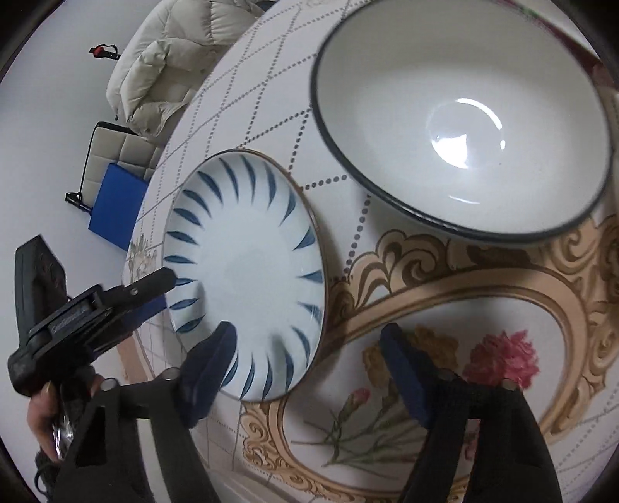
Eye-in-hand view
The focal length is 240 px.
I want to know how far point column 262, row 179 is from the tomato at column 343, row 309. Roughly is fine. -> I don't see any tomato in this image.
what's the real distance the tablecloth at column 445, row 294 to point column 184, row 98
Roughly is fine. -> 84 centimetres
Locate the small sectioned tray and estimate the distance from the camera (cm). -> I can't see the small sectioned tray here.
